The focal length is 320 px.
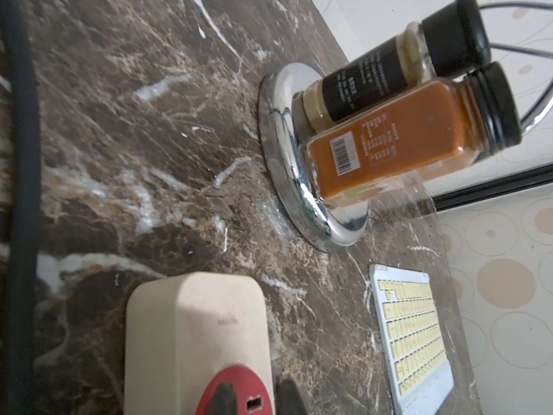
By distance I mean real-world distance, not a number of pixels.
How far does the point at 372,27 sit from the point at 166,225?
0.475m

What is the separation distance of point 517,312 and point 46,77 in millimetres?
893

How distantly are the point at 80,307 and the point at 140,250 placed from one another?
29 mm

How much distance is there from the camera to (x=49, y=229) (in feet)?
0.318

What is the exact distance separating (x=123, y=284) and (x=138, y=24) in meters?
0.117

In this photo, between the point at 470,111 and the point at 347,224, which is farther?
the point at 347,224

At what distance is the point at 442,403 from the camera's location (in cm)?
42.2

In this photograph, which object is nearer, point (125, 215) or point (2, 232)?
point (2, 232)

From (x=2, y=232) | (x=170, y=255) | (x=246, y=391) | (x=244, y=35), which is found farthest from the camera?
(x=244, y=35)

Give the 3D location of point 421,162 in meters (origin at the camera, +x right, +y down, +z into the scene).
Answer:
(0.076, -0.022, 0.178)

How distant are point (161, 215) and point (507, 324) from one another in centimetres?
83.7

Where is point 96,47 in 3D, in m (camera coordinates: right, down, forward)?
(-0.075, -0.062, 0.130)

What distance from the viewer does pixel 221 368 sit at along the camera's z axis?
0.102 meters

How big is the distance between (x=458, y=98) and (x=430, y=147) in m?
0.026

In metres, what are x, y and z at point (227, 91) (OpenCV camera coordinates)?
(-0.031, -0.068, 0.202)

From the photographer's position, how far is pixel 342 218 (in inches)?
9.62

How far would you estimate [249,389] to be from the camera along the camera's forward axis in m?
0.109

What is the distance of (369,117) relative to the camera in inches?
7.63

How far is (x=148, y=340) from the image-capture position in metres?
0.097

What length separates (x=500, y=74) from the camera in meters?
0.163

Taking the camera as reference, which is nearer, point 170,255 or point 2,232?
point 2,232

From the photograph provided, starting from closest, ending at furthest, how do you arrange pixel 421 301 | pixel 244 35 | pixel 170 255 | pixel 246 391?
pixel 246 391, pixel 170 255, pixel 244 35, pixel 421 301

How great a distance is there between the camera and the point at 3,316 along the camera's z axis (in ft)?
0.267
